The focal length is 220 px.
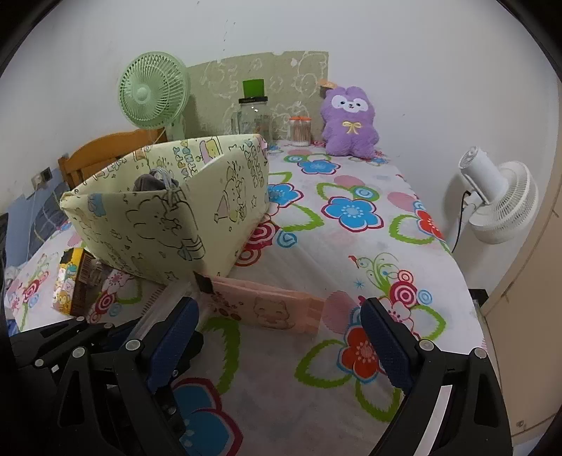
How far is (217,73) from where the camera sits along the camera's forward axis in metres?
0.497

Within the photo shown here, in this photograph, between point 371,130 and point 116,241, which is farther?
point 371,130

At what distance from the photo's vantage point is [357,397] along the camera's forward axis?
10.3 cm

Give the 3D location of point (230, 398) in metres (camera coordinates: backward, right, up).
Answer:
(-0.107, -0.031, -0.100)

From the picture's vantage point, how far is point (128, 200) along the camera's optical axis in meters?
0.116

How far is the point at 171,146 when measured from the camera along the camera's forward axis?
244 mm

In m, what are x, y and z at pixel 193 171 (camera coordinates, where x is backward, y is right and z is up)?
(-0.257, -0.113, 0.091)

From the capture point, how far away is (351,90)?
0.449 m

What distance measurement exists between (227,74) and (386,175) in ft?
1.767

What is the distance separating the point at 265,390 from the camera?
0.367 ft

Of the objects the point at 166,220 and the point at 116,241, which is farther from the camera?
the point at 116,241

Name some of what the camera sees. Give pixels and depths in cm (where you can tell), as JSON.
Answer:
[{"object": "pale yellow fabric storage box", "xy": [158, 218], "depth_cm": 12.0}, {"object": "white fan", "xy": [498, 200]}, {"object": "purple plush toy", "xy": [349, 122], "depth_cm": 42.6}, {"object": "green fan", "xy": [152, 94], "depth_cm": 35.4}, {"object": "glass jar", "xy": [253, 116]}, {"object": "swab jar", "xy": [300, 130], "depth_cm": 50.7}]

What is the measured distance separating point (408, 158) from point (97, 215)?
2.409 ft

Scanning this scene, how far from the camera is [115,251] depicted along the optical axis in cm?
16.4

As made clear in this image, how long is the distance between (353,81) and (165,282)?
0.635m

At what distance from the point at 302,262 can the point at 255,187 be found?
90 millimetres

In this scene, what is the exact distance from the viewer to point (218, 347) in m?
0.137
